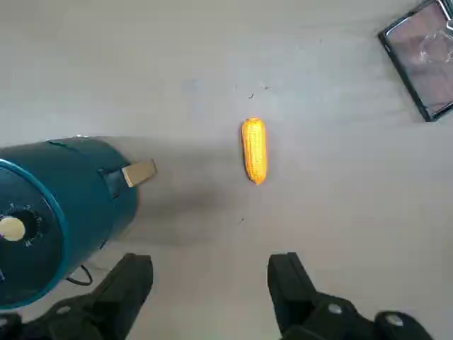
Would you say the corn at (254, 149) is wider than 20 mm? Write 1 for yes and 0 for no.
1

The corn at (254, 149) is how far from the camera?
54.1 cm

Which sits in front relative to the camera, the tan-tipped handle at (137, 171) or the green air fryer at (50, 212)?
the green air fryer

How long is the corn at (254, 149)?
13.3 cm

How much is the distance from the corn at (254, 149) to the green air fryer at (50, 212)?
35.3 cm

